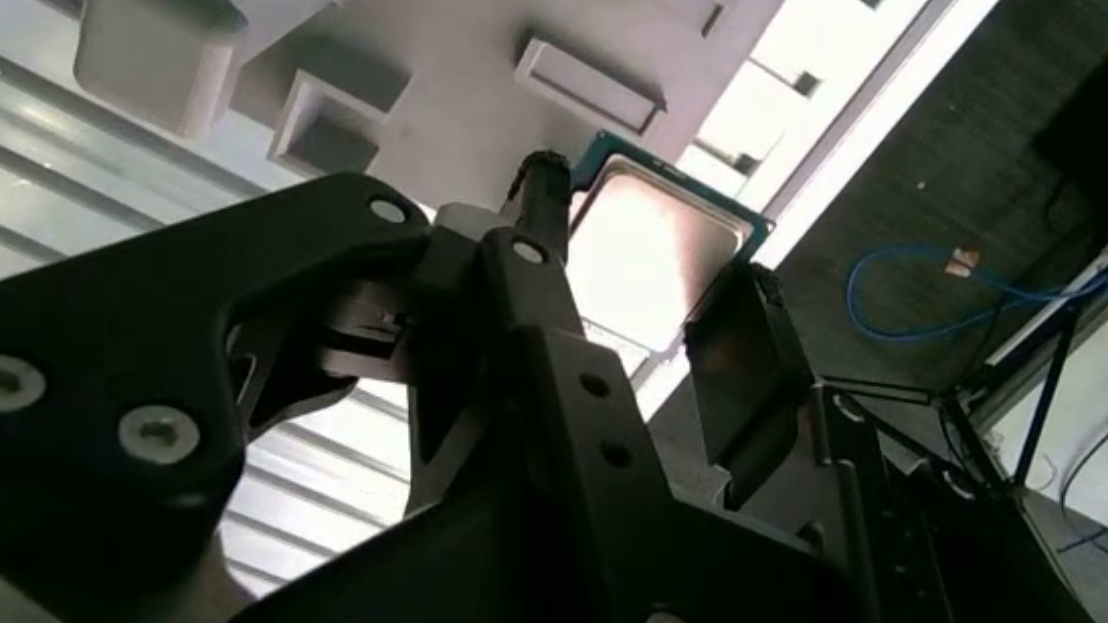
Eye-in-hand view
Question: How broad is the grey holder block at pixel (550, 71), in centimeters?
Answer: 1.8 cm.

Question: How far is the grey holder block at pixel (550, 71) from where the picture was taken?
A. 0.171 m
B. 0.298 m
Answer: B

